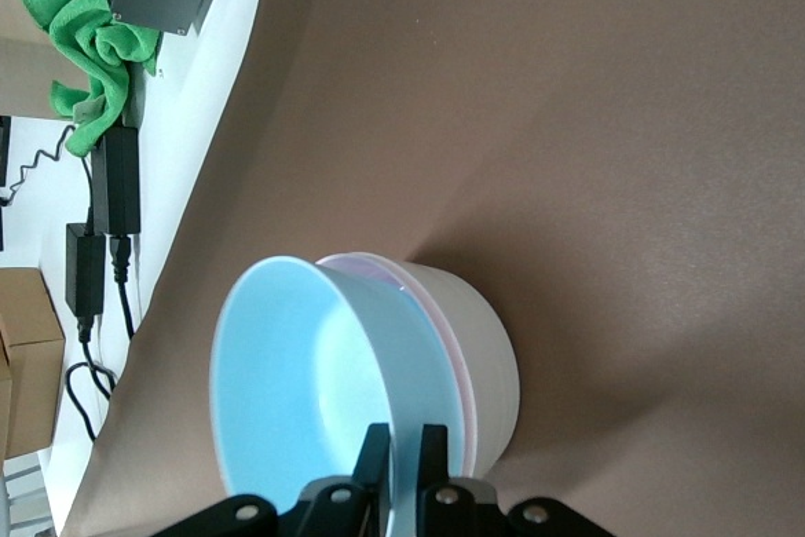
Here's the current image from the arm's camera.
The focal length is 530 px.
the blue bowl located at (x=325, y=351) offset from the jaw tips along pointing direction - 8 cm.
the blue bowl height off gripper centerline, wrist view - Up by 1 cm.
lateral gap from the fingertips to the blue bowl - Left by 4 cm.
